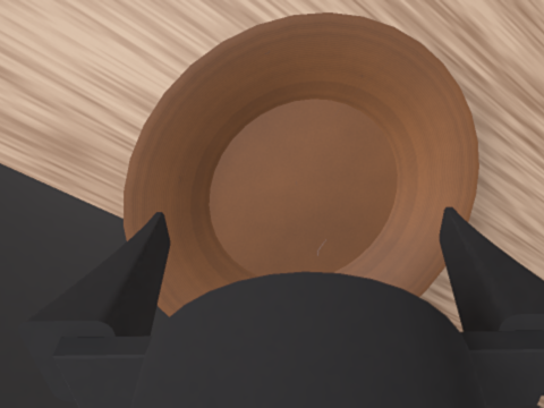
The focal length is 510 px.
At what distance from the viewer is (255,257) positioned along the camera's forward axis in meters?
0.227

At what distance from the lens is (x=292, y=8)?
192mm

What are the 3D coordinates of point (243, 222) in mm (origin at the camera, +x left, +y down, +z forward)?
(12, 8, 219)

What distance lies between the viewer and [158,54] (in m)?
0.188

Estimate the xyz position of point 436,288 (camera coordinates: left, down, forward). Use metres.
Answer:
(-0.087, 0.044, 0.267)

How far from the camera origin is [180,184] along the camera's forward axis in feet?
0.650

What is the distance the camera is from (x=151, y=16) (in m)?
0.182

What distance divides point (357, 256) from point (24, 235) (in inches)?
5.58

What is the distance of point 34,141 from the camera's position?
0.189 m

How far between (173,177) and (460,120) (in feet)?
0.392

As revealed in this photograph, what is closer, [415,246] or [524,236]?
[415,246]

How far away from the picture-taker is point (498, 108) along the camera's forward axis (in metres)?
0.232

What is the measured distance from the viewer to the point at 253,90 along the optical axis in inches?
7.51

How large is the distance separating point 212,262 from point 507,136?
0.150 m

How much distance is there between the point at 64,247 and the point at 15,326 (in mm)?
42

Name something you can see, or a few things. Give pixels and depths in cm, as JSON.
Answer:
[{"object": "plate", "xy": [305, 158], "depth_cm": 21.4}]
